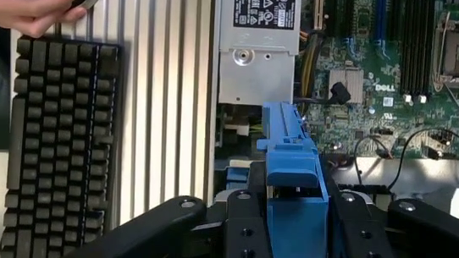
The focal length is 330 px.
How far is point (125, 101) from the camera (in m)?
0.445
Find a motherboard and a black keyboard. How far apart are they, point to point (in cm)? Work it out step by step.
Motherboard: at (422, 43), depth: about 43.4 cm
Black keyboard: at (66, 83), depth: about 40.5 cm
Difference in the image plane: about 45.2 cm
Depth difference = 43.4 - 40.5 = 2.9 cm
Total distance = sqrt(difference in the image plane^2 + depth difference^2) = sqrt(45.2^2 + 2.9^2) = 45.3 cm
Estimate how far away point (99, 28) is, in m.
0.434
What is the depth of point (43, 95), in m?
0.407
